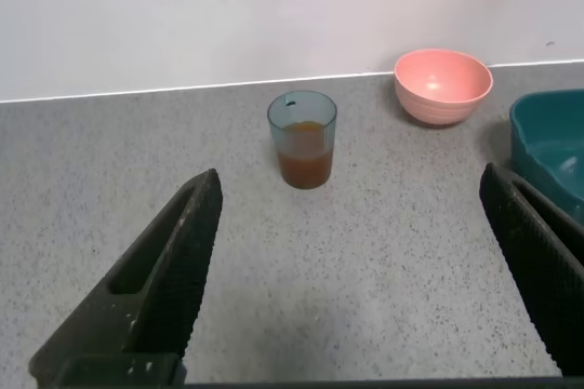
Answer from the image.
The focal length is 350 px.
Report the longest visible dimension of the cup at pixel (302, 111).
127 millimetres

Can you tell whether the cup at pixel (302, 111) is broader than 40 millimetres? True or false?
True

Please tell me the depth of the cup at pixel (302, 111) as seen from the camera.
460 millimetres

